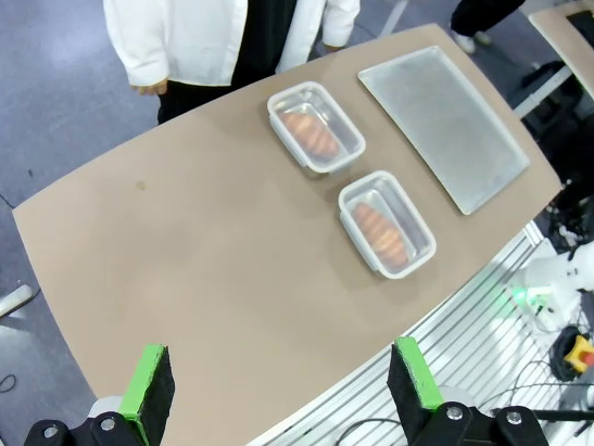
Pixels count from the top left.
Q1. How far away from the viewer does pixel (72, 239) sit?
A1. 642 millimetres

Q2. Report the depth difference of pixel (68, 56) with respect to pixel (386, 188).
A2. 1009 millimetres

Q3. Tell me the distance from the viewpoint to pixel (83, 385).
A3. 1329 millimetres

Q4. how far between pixel (386, 188) and pixel (22, 270)
A4. 1536 millimetres

Q5. Determine whether pixel (592, 399) is positioned at a distance of less than 500 millimetres from the camera.
A5. No

Q6. Taking pixel (113, 17) as the closer one, how much farther is pixel (22, 270)?
A6. 837 millimetres

Q7. Say how far pixel (592, 399) is from pixel (83, 385).
A7. 1812 millimetres

